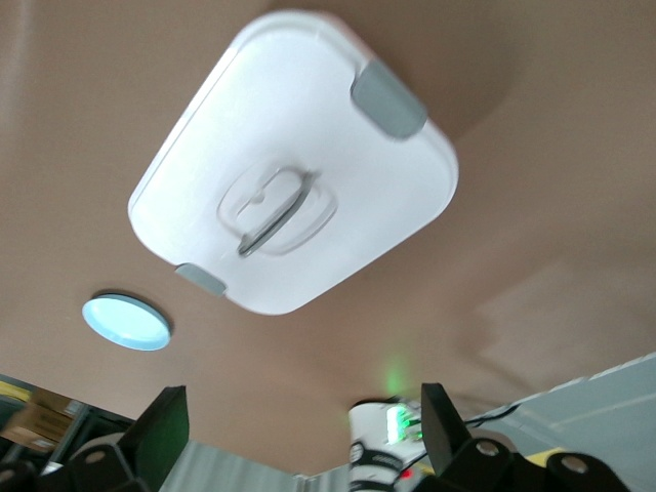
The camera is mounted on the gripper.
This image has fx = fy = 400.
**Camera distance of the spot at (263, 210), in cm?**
~41.0 cm

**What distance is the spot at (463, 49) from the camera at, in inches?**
~16.6 in

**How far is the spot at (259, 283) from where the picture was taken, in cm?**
~48.7 cm

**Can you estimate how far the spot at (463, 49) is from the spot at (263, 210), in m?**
~0.274 m

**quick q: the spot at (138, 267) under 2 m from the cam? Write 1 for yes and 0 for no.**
1

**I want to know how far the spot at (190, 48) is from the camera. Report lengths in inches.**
~17.9 in

